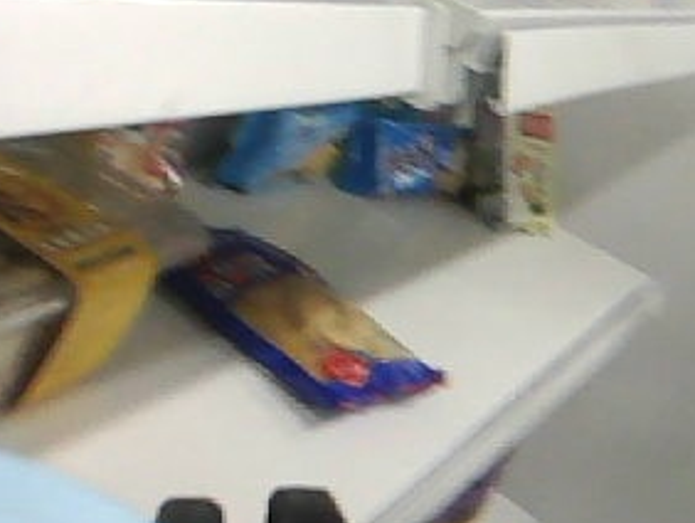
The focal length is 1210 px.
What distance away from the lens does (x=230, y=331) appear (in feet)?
2.587

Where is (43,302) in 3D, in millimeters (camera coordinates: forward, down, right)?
(572, 20, -145)

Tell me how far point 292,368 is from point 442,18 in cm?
36.2

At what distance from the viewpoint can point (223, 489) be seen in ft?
2.107

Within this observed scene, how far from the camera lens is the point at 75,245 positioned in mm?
612

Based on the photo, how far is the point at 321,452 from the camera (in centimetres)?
71.4

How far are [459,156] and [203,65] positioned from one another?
91.0 cm

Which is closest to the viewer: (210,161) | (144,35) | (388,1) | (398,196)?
(144,35)

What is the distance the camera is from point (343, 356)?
77.0cm

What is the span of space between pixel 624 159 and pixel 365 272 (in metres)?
0.535

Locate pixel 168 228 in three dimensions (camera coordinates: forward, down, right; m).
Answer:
(0.698, -0.019, -0.103)

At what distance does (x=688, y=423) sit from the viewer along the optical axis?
1.449 m

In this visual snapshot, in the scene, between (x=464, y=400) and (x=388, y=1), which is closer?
(x=388, y=1)

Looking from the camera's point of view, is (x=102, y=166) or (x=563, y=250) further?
(x=563, y=250)

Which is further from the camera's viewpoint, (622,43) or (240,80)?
(622,43)

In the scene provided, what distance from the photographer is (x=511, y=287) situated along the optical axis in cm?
108.1

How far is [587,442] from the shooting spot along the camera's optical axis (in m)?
1.511

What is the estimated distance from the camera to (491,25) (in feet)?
1.434

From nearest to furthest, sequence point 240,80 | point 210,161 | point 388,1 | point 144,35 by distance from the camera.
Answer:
point 144,35, point 240,80, point 388,1, point 210,161

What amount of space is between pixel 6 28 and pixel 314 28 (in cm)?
13.2

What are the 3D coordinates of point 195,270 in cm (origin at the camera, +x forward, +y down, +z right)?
(81.3, 0.6, -10.2)

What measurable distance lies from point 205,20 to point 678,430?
4.091 feet

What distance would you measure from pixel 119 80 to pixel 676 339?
4.054 ft
